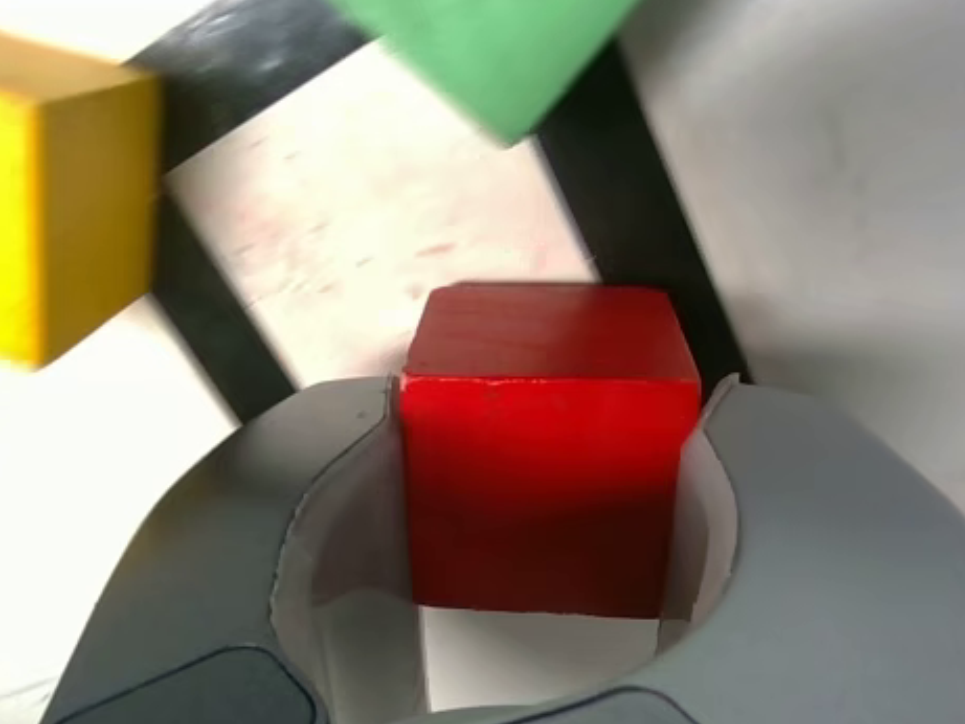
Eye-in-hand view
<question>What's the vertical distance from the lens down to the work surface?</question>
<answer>around 14.5 cm</answer>
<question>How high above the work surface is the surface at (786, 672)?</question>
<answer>around 9.4 cm</answer>
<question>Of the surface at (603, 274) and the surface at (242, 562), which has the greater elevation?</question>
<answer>the surface at (242, 562)</answer>
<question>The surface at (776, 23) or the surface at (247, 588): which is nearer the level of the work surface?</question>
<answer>the surface at (776, 23)</answer>
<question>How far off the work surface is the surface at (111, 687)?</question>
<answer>around 9.7 cm</answer>
